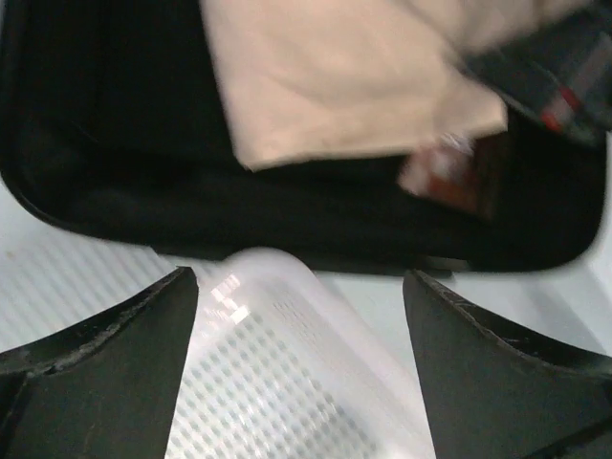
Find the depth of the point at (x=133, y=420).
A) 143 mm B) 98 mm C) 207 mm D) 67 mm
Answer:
B)
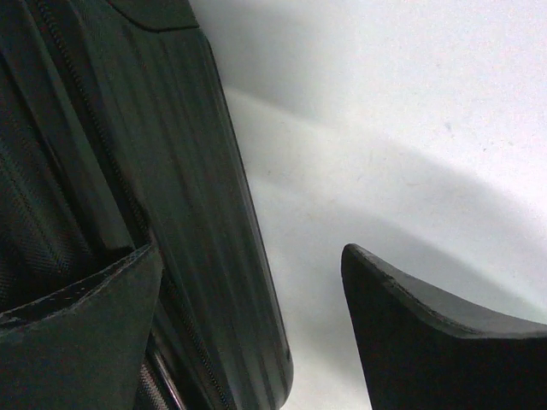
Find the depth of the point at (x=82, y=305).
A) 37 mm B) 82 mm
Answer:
B)
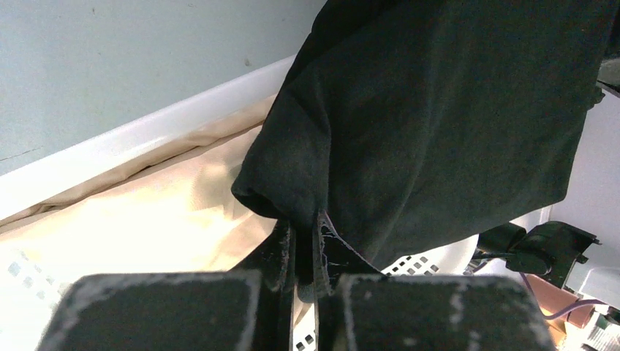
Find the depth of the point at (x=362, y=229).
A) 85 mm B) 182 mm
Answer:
B)
